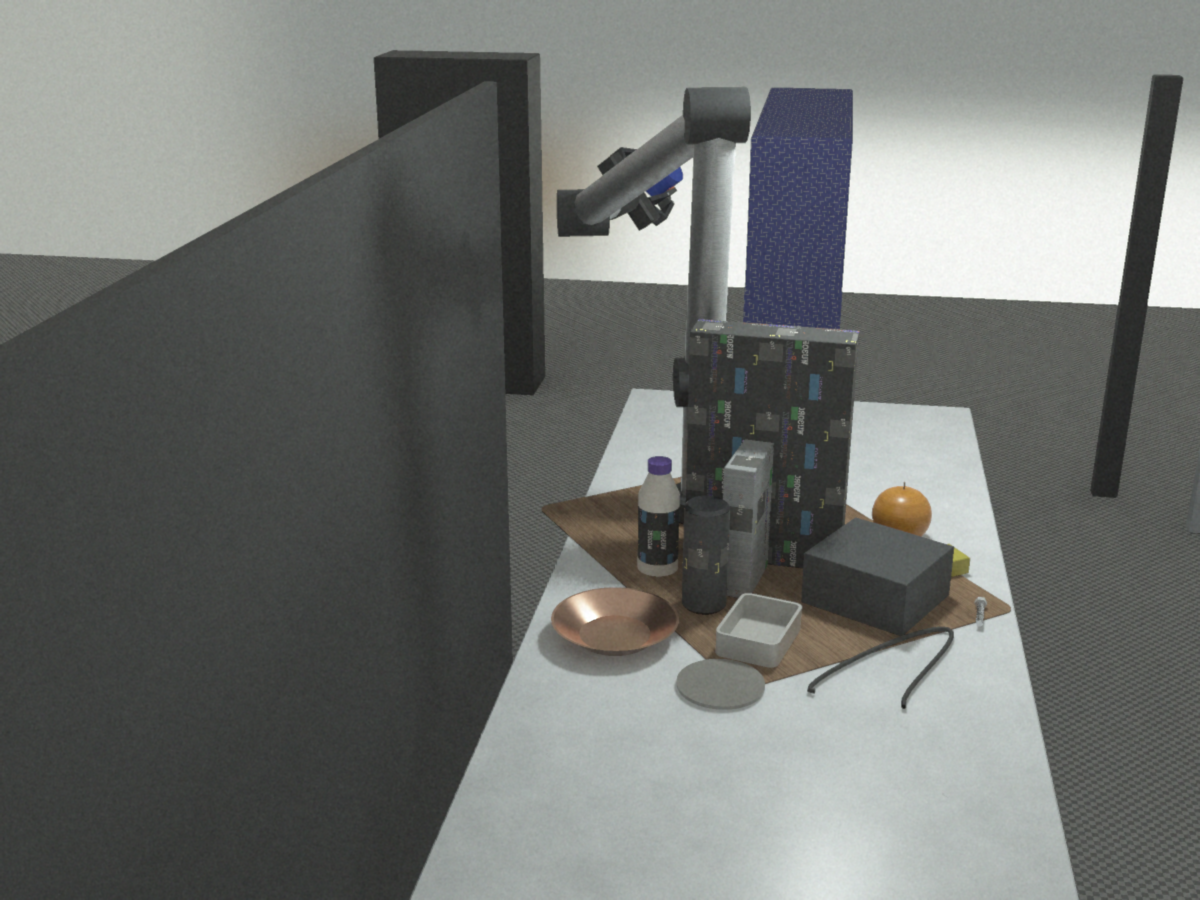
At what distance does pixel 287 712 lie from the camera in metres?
1.48

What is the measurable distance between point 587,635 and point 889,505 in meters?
0.45

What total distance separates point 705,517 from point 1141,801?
1619 millimetres

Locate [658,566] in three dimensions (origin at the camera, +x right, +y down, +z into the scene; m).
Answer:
(0.072, 0.144, 1.703)

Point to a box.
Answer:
(748,514)

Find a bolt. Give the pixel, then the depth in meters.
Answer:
(980, 610), 1.608 meters

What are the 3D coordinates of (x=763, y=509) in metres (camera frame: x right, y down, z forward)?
(0.198, 0.072, 1.664)

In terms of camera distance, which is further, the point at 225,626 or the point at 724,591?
the point at 724,591

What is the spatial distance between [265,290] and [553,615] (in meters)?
0.50

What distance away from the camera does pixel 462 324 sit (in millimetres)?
2089

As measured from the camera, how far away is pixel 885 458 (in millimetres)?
2063

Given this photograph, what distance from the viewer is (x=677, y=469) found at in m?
2.02

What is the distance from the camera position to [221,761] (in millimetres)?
1316

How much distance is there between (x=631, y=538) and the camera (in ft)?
5.93

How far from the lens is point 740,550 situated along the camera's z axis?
5.354 feet

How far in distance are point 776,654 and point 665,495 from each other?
262 mm

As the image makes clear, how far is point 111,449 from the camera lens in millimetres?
1073

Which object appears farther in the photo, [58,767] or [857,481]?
[857,481]

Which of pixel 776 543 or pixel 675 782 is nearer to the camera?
pixel 675 782
